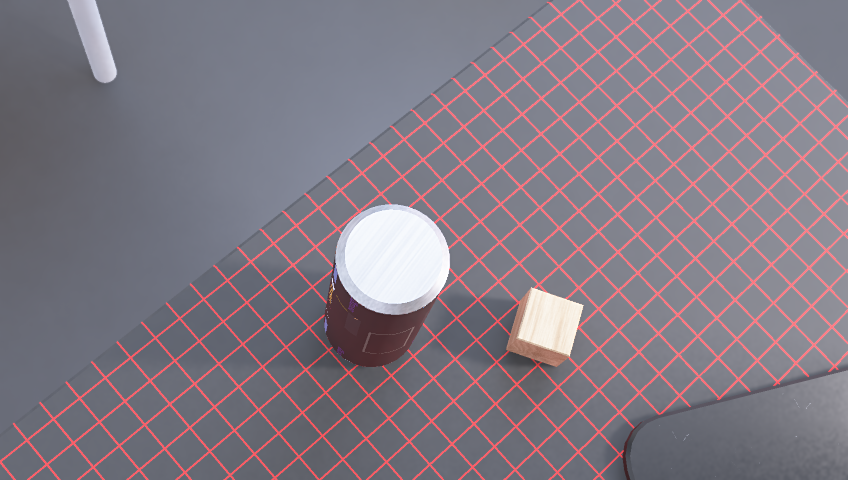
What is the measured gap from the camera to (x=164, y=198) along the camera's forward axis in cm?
135.3

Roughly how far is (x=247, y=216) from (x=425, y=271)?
2.886ft

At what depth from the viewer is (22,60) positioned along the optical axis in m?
1.383

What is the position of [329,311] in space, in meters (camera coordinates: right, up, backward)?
(-0.049, -0.037, -0.579)

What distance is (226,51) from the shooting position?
1422 millimetres

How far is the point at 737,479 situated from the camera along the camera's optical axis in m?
0.625

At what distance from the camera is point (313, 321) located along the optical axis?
631 mm

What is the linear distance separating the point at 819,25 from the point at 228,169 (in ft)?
2.752

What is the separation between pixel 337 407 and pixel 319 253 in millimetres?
90

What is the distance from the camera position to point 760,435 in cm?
63.4

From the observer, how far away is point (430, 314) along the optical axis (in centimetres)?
64.1

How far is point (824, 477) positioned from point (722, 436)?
6.3 centimetres

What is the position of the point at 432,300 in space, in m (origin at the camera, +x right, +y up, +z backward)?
(0.004, -0.028, -0.510)

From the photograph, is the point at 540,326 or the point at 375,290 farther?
the point at 540,326

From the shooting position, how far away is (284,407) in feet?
2.016

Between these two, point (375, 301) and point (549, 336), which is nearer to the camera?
point (375, 301)

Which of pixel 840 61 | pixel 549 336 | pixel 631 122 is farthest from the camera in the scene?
pixel 840 61
